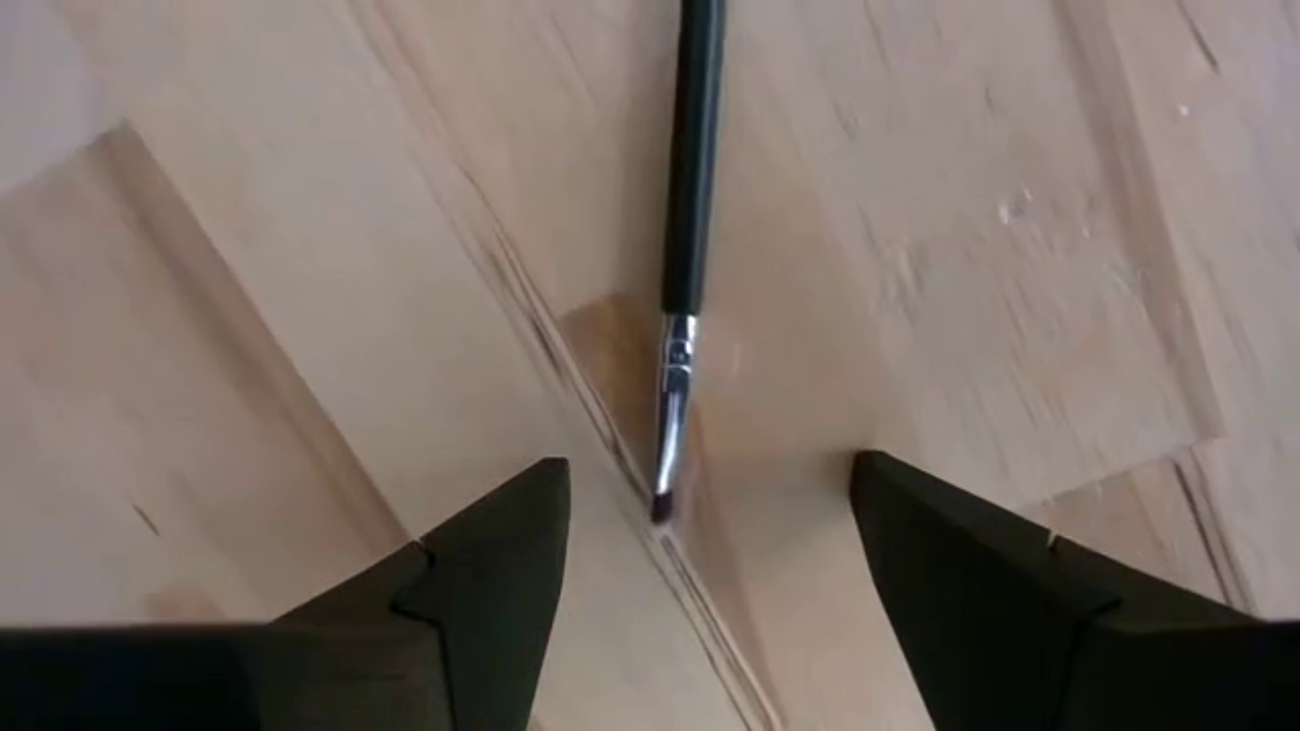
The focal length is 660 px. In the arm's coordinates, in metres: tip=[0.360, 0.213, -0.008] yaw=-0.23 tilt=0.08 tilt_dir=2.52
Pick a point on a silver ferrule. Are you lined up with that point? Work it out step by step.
Silver ferrule: pixel (679, 323)
Spot straight below the gripper: (726, 477)
Gap right in the image ≈ -0.008 m
Gap up in the image ≈ 0.027 m
Image right, in the arm's axes = (cos(yaw), sin(yaw)) = (cos(-0.23), sin(-0.23)) = (0.974, -0.228)
Image up, in the arm's axes = (-sin(yaw), cos(yaw)) = (0.228, 0.974)
Move = gap right · image right + gap up · image up = -0.008 · (0.974, -0.228) + 0.027 · (0.228, 0.974) = (-0.002, 0.028) m
Target = tip + move = (0.360, 0.213) + (-0.002, 0.028) = (0.358, 0.241) m
Length of the move = √((-0.002)² + 0.028²) = 0.028 m
Lined up (within 0.02 m)? 0.028 ≥ 0.02, so no
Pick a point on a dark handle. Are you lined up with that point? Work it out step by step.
Dark handle: pixel (693, 53)
Spot straight below the gripper: (726, 477)
Gap right in the image ≈ -0.007 m
Gap up in the image ≈ 0.064 m
Image right, in the arm's axes = (cos(yaw), sin(yaw)) = (cos(-0.23), sin(-0.23)) = (0.974, -0.228)
Image up, in the arm's axes = (-sin(yaw), cos(yaw)) = (0.228, 0.974)
Move = gap right · image right + gap up · image up = -0.007 · (0.974, -0.228) + 0.064 · (0.228, 0.974) = (0.008, 0.064) m
Target = tip + move = (0.360, 0.213) + (0.008, 0.064) = (0.368, 0.277) m
Length of the move = √(0.008² + 0.064²) = 0.064 m
Lined up (within 0.02 m)? 0.064 ≥ 0.02, so no
